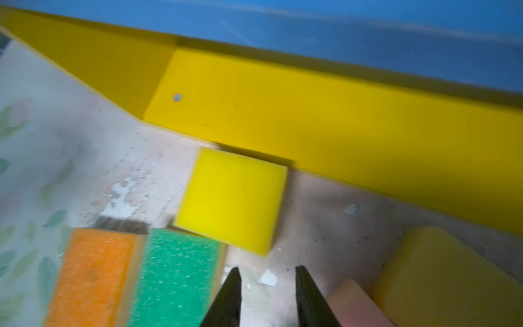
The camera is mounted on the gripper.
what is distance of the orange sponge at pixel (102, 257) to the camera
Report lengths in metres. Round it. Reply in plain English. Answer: The orange sponge at pixel (102, 257) has a depth from the camera of 0.17 m.
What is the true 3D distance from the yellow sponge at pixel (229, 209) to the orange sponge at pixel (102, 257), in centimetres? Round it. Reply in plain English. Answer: Measured in 3D, the distance from the yellow sponge at pixel (229, 209) to the orange sponge at pixel (102, 257) is 13 cm.
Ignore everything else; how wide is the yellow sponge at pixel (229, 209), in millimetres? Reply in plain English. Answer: The yellow sponge at pixel (229, 209) is approximately 86 mm in width.
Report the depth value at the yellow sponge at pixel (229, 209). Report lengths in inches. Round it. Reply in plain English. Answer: Relative to the camera, the yellow sponge at pixel (229, 209) sits at a depth of 6 in.
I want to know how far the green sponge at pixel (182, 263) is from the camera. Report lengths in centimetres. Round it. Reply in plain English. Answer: The green sponge at pixel (182, 263) has a depth from the camera of 16 cm.
